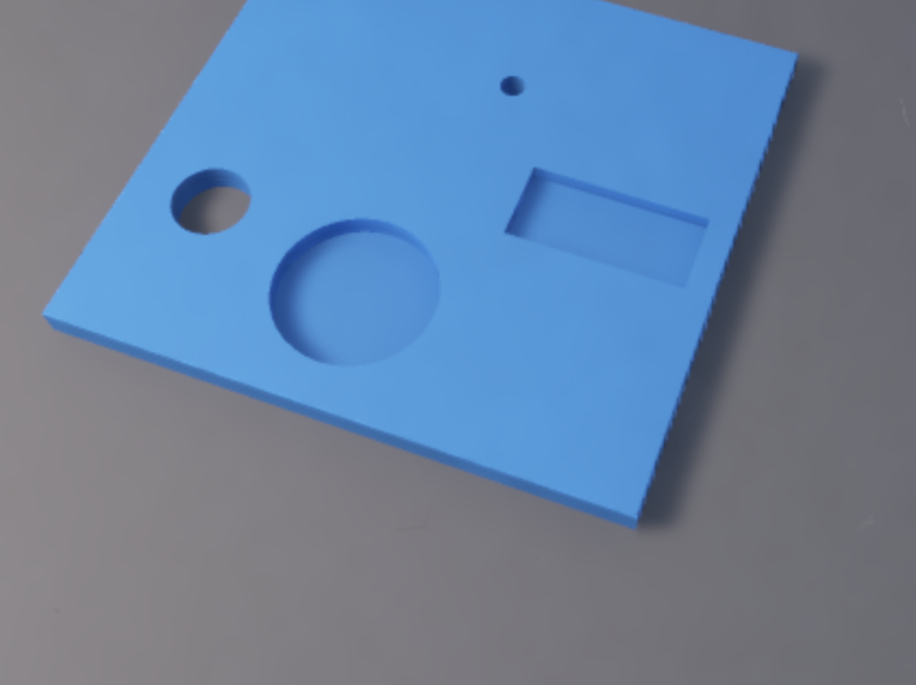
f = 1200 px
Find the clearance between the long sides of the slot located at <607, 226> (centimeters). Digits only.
2.4
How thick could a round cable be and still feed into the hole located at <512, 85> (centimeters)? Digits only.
0.8
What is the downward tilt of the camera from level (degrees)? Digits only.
62
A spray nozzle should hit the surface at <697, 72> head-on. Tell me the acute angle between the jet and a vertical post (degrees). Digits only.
0
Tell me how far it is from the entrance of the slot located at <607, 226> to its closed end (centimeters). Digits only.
0.5
